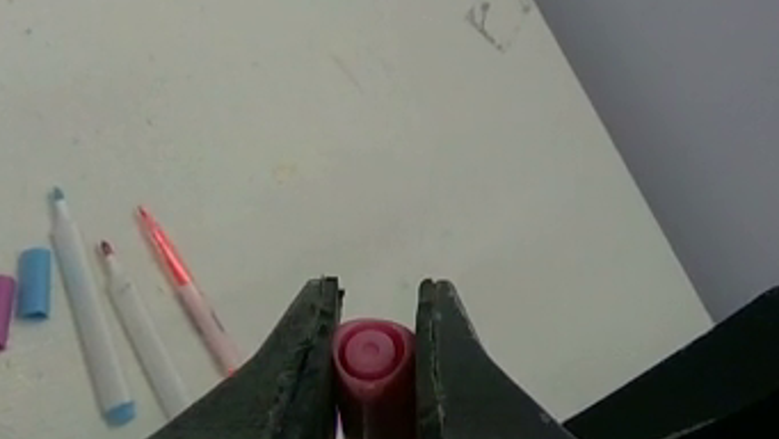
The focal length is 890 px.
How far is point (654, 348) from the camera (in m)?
0.68
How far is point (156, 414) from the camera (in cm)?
40.4
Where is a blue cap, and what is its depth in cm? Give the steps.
Pixel: (35, 282)
Endpoints: (33, 248), (33, 321)
Span in the image = 321 − 248 = 73 px
Real span ≈ 3.3 cm
Depth = focal length × real span ÷ span in the image = 890 × 3.3 ÷ 73 = 40.2 cm
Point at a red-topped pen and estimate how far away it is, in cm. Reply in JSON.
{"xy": [179, 277], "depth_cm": 43.9}
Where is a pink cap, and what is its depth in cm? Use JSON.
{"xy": [373, 364], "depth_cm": 12.2}
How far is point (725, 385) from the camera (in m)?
0.19
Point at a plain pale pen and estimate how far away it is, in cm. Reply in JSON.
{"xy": [145, 346], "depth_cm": 40.9}
